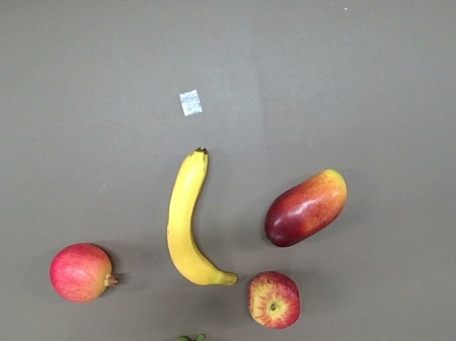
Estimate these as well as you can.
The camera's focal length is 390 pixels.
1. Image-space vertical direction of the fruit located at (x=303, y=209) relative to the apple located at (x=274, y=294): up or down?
Up.
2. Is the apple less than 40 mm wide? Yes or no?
No.
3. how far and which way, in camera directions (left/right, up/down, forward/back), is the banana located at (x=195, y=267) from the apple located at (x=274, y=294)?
Left 101 mm; up 31 mm; forward 26 mm.
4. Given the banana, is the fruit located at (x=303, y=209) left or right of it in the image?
Right.
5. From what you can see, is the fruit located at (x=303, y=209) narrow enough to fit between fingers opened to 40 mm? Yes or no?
No.
